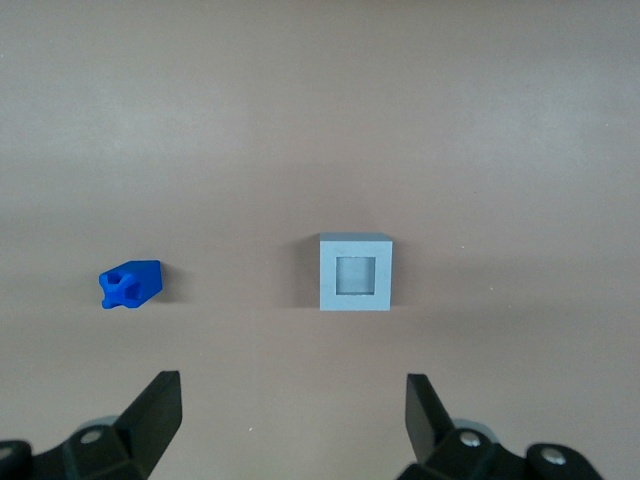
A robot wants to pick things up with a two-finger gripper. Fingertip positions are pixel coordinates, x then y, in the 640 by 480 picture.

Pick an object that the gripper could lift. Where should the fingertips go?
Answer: [[102, 266], [151, 305]]

